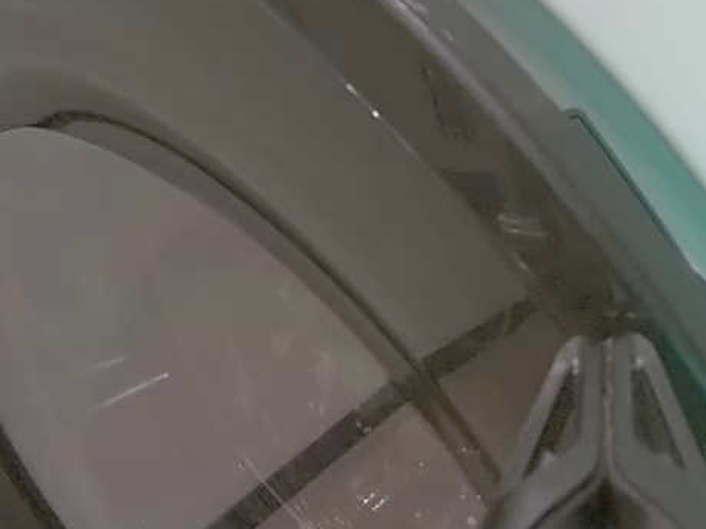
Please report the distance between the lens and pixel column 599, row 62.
131 mm.

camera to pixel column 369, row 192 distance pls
131 mm.

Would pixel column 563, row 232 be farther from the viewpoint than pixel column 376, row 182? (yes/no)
No.

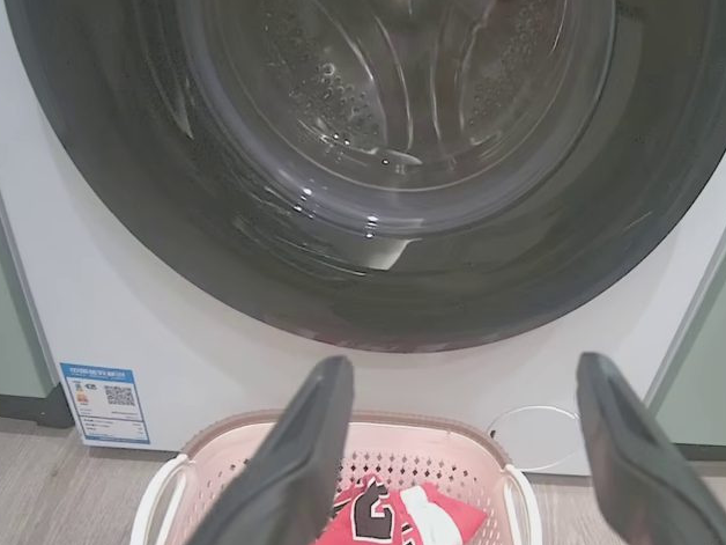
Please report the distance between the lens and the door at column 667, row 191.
409 mm.

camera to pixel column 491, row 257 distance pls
466 mm.

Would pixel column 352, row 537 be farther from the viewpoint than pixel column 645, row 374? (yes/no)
No.

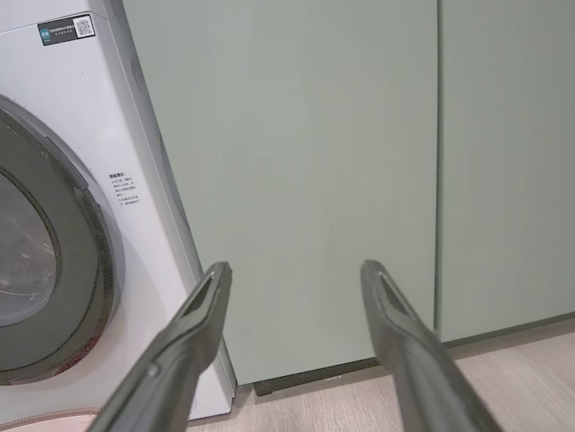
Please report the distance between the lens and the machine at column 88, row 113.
452 mm.

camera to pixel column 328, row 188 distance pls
533 mm.

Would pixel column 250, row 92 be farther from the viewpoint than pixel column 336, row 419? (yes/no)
No.

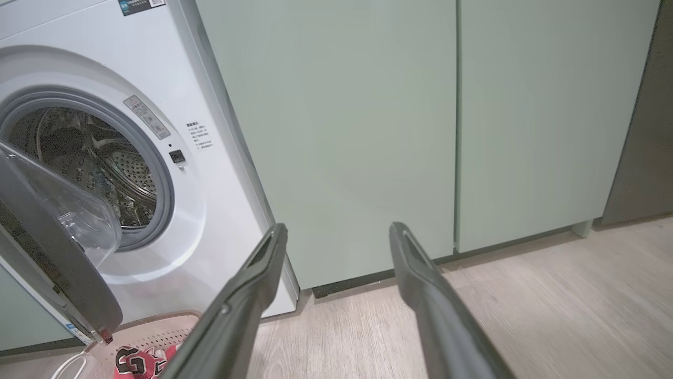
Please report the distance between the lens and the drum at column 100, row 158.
556 mm.

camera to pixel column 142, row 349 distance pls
631 mm.

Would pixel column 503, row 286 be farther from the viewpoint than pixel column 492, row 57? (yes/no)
Yes.

